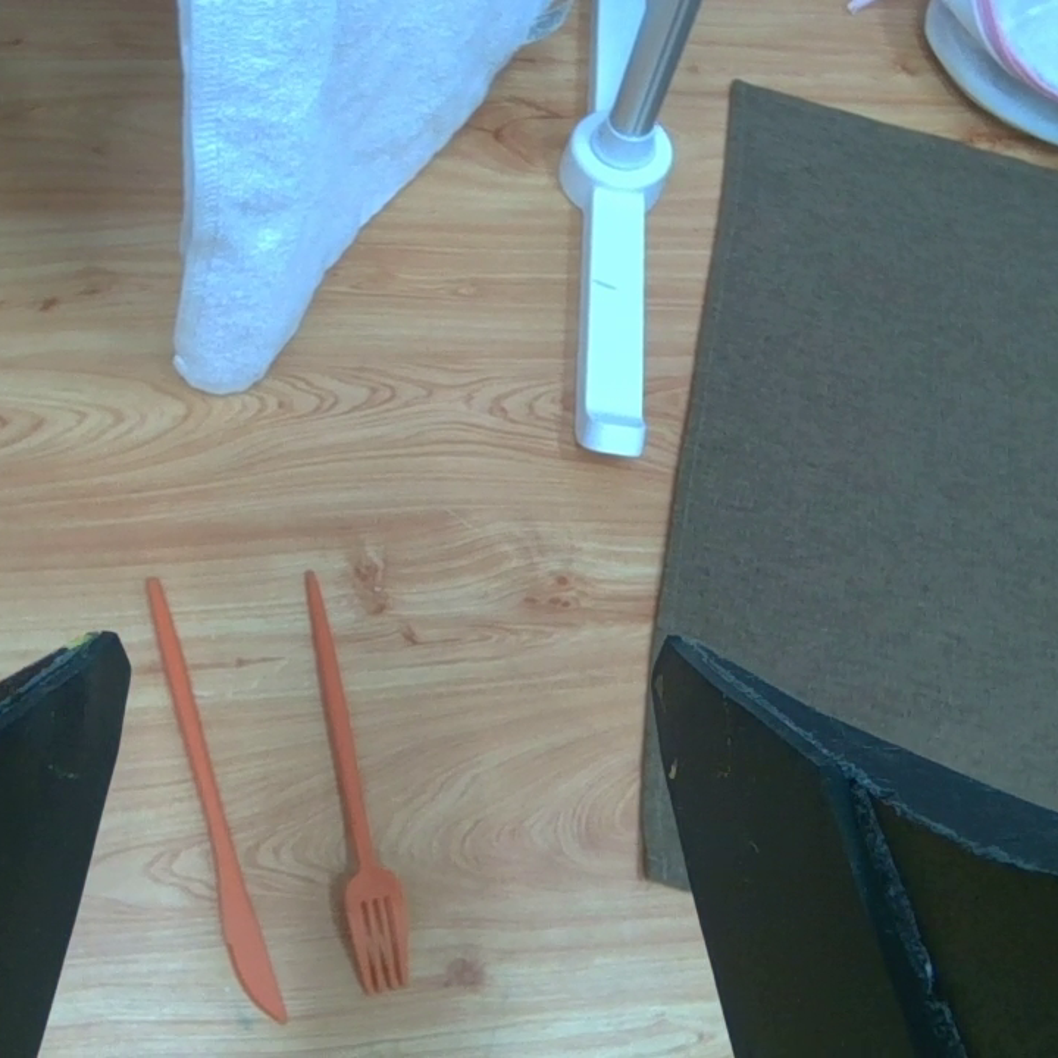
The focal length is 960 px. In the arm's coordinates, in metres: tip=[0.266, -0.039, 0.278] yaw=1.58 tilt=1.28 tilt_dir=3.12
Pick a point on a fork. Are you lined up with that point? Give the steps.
Fork: at (371, 898)
Spot straight below the gripper: (314, 836)
Error right in the picture ≈ 0.023 m
Error up in the picture ≈ -0.024 m
Picture right, in the arm's axes = (cos(yaw), sin(yaw)) = (cos(1.58), sin(1.58)) = (-0.009, 1.000)
Picture up, in the arm's axes = (-sin(yaw), cos(yaw)) = (-1.000, -0.009)
Move = error right × picture right + error up × picture up = 0.023 × (-0.009, 1.000) + (-0.024) × (-1.000, -0.009) = (0.024, 0.023) m
Goal = tip + move = (0.266, -0.039) + (0.024, 0.023) = (0.290, -0.016) m
Distance to move = √(0.024² + 0.023²) = 0.033 m
Lined up (within 0.02 m)? 0.033 ≥ 0.02, so no
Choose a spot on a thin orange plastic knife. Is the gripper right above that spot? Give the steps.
Thin orange plastic knife: at (246, 945)
Spot straight below the gripper: (314, 836)
Error right in the picture ≈ -0.025 m
Error up in the picture ≈ -0.043 m
Picture right, in the arm's axes = (cos(yaw), sin(yaw)) = (cos(1.58), sin(1.58)) = (-0.009, 1.000)
Picture up, in the arm's axes = (-sin(yaw), cos(yaw)) = (-1.000, -0.009)
Move = error right × picture right + error up × picture up = -0.025 × (-0.009, 1.000) + (-0.043) × (-1.000, -0.009) = (0.043, -0.025) m
Goal = tip + move = (0.266, -0.039) + (0.043, -0.025) = (0.309, -0.064) m
Distance to move = √(0.043² + (-0.025)²) = 0.050 m
Lined up (within 0.02 m)? 0.050 ≥ 0.02, so no
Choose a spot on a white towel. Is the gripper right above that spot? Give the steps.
White towel: at (390, 60)
Spot straight below the gripper: (314, 836)
Error right in the picture ≈ 0.012 m
Error up in the picture ≈ 0.283 m
Picture right, in the arm's axes = (cos(yaw), sin(yaw)) = (cos(1.58), sin(1.58)) = (-0.009, 1.000)
Picture up, in the arm's axes = (-sin(yaw), cos(yaw)) = (-1.000, -0.009)
Move = error right × picture right + error up × picture up = 0.012 × (-0.009, 1.000) + 0.283 × (-1.000, -0.009) = (-0.283, 0.009) m
Goal = tip + move = (0.266, -0.039) + (-0.283, 0.009) = (-0.017, -0.030) m
Distance to move = √((-0.283)² + 0.009²) = 0.283 m
Lined up (within 0.02 m)? 0.283 ≥ 0.02, so no
